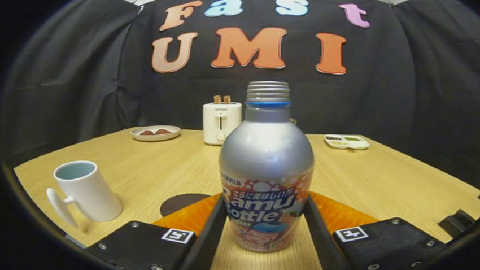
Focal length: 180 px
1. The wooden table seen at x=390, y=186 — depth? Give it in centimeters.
About 29.4 centimeters.
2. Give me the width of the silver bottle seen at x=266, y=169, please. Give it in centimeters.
About 6.3 centimeters.
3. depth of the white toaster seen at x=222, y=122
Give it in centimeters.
About 62.3 centimeters.
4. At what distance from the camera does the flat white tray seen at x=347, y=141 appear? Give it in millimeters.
About 624 millimeters.
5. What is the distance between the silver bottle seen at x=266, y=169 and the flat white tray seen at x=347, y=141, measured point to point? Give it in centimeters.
About 61.3 centimeters.
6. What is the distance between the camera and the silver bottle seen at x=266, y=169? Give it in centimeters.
About 10.3 centimeters.
